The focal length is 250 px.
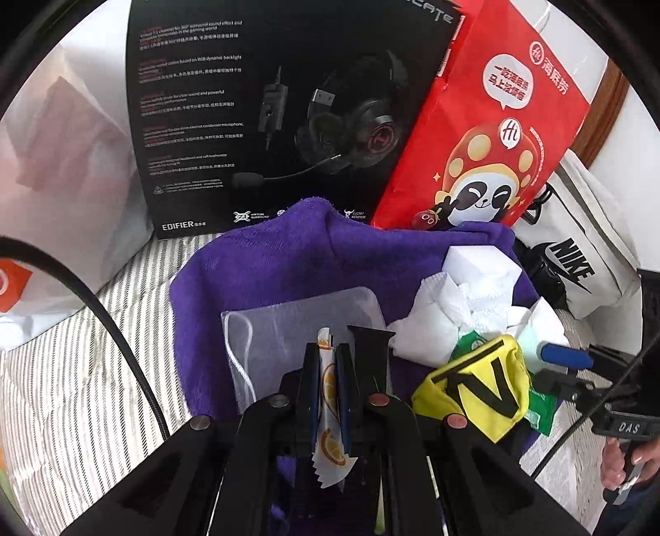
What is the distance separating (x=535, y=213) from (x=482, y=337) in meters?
0.232

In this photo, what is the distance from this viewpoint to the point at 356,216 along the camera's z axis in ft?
0.781

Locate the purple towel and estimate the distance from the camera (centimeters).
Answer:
(267, 264), 16.0 centimeters

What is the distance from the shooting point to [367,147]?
0.173 metres

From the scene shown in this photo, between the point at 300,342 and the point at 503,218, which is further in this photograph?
the point at 503,218

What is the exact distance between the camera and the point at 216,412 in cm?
10.5

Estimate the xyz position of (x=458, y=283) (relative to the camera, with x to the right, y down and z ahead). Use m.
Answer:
(0.125, -0.003, 0.218)

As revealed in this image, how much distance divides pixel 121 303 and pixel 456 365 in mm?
256

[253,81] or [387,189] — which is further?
[387,189]

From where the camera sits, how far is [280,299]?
166mm

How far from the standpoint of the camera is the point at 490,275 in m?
0.210

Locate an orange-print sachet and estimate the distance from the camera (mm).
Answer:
(330, 412), 95 mm

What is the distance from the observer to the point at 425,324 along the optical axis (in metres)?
0.188

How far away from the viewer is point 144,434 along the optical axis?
110 mm

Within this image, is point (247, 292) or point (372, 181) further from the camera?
point (372, 181)

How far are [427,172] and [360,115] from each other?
8.2 cm

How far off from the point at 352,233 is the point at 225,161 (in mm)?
109

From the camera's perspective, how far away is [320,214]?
0.541ft

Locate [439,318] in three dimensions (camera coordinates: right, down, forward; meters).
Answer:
(0.094, 0.026, 0.194)
